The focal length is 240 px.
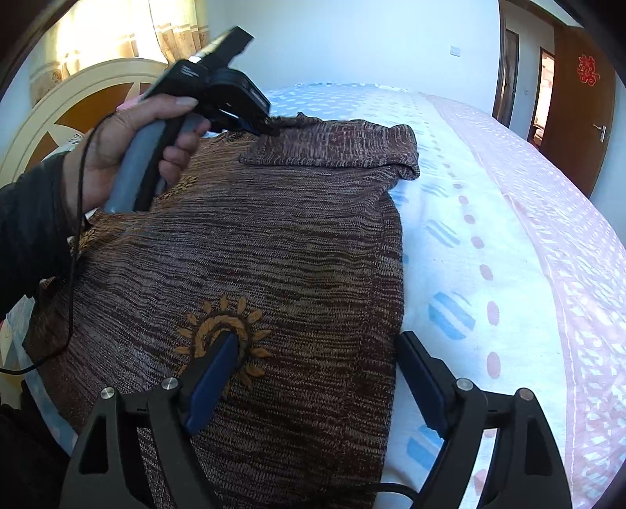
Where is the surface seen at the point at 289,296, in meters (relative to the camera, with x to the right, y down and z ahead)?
(-0.014, 0.015, 0.132)

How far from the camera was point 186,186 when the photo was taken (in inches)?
9.66

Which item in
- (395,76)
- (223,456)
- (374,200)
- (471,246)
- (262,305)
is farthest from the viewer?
(395,76)

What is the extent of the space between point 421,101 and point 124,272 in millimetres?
955

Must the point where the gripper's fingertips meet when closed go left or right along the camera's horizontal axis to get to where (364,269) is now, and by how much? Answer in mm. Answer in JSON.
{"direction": "right", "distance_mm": 28}

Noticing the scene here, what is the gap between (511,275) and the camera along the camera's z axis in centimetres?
13.4

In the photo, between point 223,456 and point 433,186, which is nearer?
point 223,456

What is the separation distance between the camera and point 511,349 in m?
0.10

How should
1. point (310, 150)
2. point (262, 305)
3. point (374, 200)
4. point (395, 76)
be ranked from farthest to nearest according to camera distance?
point (395, 76), point (310, 150), point (374, 200), point (262, 305)

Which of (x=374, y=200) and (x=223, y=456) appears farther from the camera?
(x=374, y=200)

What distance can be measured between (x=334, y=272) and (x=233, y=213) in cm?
10.6

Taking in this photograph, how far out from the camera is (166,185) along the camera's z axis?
0.16m

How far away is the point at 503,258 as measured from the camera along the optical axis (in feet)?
0.47

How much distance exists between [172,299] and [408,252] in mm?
157

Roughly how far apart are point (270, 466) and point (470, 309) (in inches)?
5.35

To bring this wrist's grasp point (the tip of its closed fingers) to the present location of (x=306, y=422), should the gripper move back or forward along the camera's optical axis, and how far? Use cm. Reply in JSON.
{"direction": "back", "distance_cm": 4.0}

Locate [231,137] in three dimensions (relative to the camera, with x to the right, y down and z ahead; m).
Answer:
(-0.152, -0.240, 0.369)

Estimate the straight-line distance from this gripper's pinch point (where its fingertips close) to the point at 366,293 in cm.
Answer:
3.6

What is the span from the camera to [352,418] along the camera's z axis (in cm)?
8.9

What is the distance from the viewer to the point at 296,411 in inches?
3.66

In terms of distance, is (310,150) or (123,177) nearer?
(123,177)

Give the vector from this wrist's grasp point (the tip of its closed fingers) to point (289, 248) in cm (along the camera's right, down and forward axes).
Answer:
(-1.8, -5.0, 2.8)

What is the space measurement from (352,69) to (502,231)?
7.349 feet

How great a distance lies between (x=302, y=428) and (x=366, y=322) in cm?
6.0

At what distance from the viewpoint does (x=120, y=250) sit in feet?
0.57

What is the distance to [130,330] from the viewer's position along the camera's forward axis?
0.12 metres

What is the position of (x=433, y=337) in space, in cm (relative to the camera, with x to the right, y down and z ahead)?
(6.3, 3.6, 11.3)
